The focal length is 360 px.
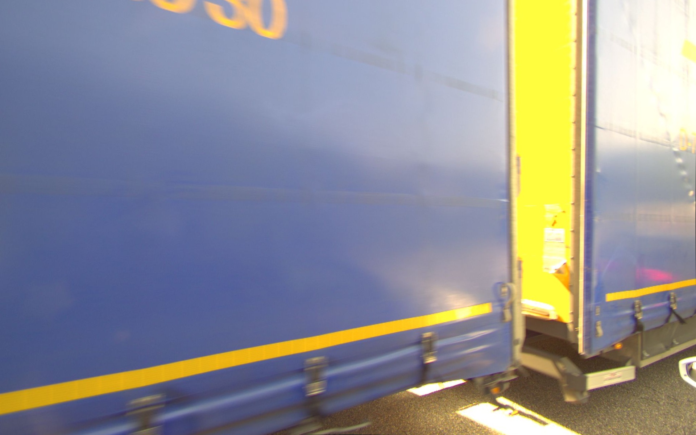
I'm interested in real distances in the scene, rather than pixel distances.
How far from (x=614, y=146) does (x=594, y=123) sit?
0.28 metres

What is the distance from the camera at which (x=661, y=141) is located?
295 centimetres

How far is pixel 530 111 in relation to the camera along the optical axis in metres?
2.19

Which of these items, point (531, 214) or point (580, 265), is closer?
point (531, 214)

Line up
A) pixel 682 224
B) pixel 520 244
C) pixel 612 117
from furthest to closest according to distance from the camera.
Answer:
1. pixel 682 224
2. pixel 612 117
3. pixel 520 244

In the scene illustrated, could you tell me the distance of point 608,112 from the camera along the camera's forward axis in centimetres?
268

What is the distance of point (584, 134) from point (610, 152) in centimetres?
29

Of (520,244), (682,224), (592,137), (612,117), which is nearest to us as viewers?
(520,244)

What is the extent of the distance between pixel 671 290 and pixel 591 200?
111 centimetres

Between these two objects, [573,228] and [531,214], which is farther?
[573,228]

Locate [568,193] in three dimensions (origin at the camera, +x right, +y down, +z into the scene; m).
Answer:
(1.82, -0.21, 2.98)

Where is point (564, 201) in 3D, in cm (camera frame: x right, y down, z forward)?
(180, -15, 300)

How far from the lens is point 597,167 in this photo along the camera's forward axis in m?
2.78

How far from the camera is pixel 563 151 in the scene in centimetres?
301

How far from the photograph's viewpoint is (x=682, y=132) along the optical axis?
3155 mm

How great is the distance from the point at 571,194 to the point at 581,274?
0.63 meters

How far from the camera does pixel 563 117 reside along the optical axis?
9.96 ft

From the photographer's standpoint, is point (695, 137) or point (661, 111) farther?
point (695, 137)

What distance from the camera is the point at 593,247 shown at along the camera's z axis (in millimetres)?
2822

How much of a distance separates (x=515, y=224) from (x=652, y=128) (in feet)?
5.83

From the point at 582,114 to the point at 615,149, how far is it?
44cm

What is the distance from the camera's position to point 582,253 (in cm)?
299

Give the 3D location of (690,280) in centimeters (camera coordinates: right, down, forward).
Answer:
(311, 52, 326)
